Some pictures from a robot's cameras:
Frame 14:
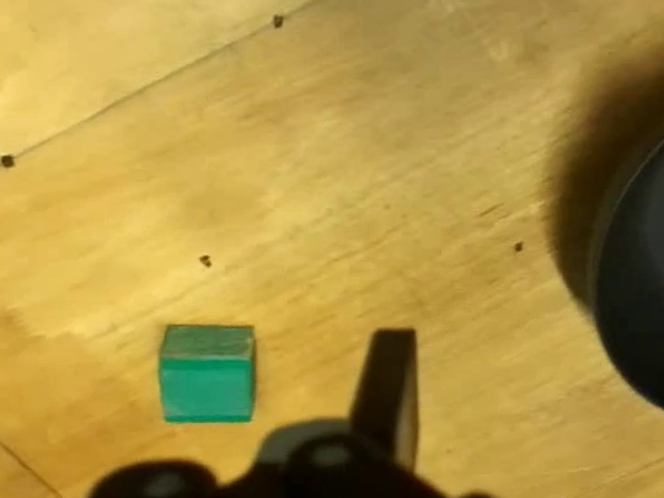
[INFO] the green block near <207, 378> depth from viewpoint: 43 centimeters.
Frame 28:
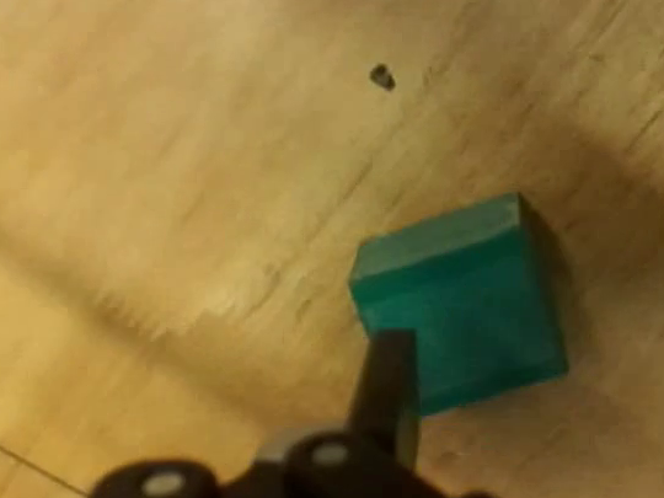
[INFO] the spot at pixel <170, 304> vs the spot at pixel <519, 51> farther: The spot at pixel <170, 304>.
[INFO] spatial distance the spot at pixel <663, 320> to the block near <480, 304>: 6 centimeters.
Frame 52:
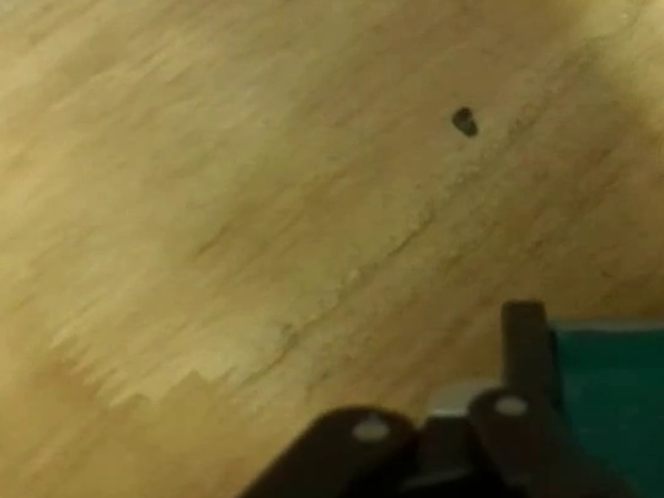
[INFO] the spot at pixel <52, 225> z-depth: 20 centimeters.
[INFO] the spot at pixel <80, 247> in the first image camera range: 43 centimeters.
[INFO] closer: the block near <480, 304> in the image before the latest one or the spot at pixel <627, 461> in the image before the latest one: The block near <480, 304> in the image before the latest one.
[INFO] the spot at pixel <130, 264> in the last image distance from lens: 20 centimeters.
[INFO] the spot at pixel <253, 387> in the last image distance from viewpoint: 20 centimeters.
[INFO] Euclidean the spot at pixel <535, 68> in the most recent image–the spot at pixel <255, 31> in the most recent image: 6 centimeters.
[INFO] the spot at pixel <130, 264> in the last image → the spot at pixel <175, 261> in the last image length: 1 centimeter.
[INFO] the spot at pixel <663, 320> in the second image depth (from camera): 21 centimeters.
